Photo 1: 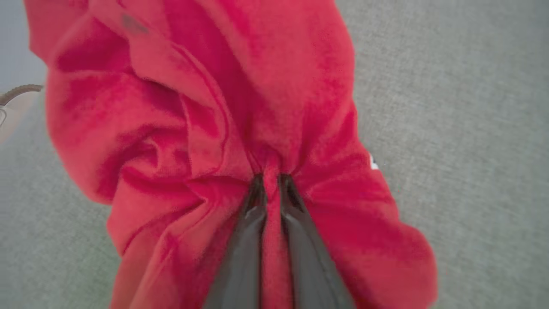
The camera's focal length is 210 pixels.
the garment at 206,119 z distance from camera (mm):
94
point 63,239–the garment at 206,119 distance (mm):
98
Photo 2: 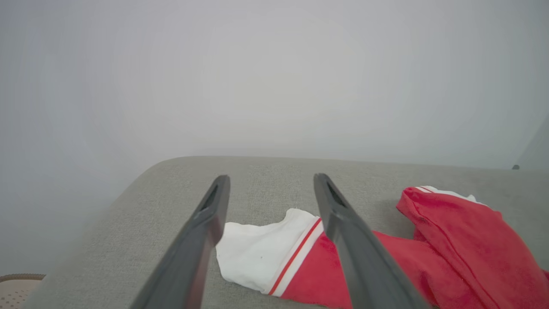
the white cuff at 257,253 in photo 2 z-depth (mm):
229
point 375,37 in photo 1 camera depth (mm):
120
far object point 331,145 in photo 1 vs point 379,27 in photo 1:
point 379,27 in photo 1
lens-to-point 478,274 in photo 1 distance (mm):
84
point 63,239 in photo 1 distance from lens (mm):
102
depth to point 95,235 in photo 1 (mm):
101
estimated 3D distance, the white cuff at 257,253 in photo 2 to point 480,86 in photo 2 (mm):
676
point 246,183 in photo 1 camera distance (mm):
100
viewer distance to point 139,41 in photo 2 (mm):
493
